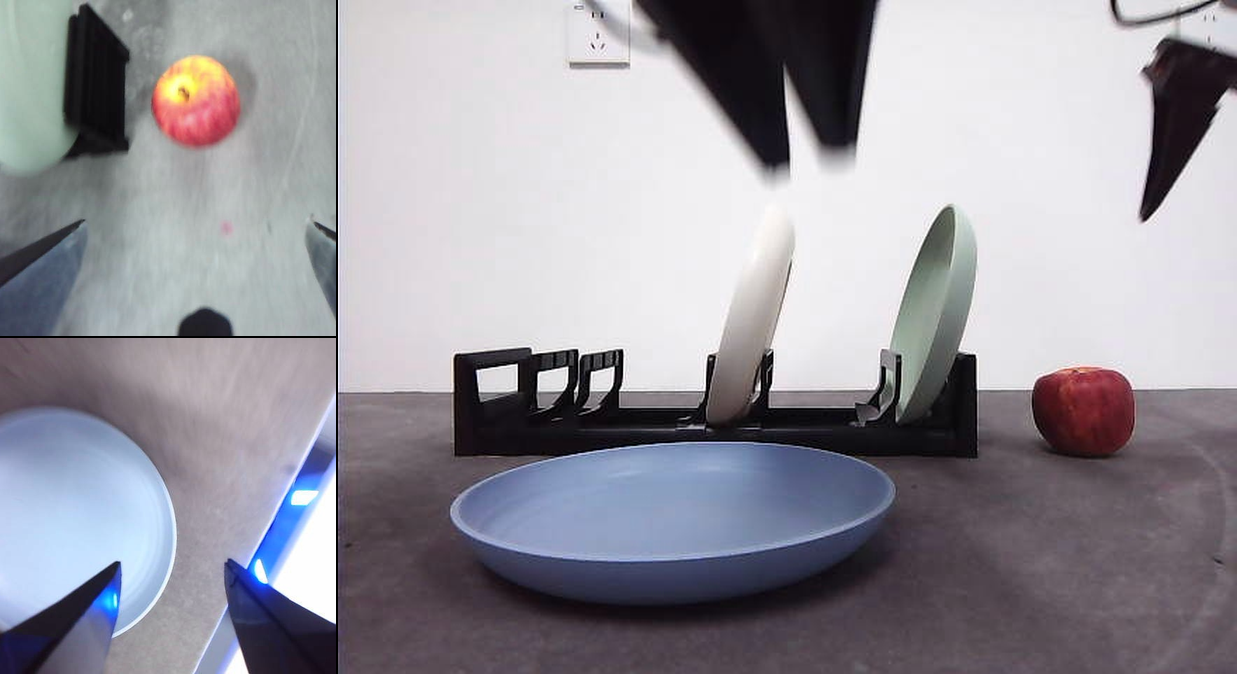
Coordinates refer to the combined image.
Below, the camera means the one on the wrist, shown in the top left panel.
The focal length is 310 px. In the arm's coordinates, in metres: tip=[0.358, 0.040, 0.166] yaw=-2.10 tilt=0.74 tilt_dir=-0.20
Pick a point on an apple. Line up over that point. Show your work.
Apple: pixel (196, 100)
Where the gripper would land: (247, 251)
Gap right in the image ≈ -0.028 m
Gap up in the image ≈ 0.112 m
Image right, in the arm's axes = (cos(yaw), sin(yaw)) = (cos(-2.10), sin(-2.10)) = (-0.505, -0.863)
Image up, in the arm's axes = (-sin(yaw), cos(yaw)) = (0.863, -0.505)
Move = gap right × image right + gap up × image up = -0.028 × (-0.505, -0.863) + 0.112 × (0.863, -0.505) = (0.111, -0.032) m
New position = tip + move = (0.358, 0.040) + (0.111, -0.032) = (0.469, 0.008) m
Length of the move = √(0.111² + (-0.032)²) = 0.116 m
Lined up before the move (within 0.02 m)? 0.116 ≥ 0.02, so no
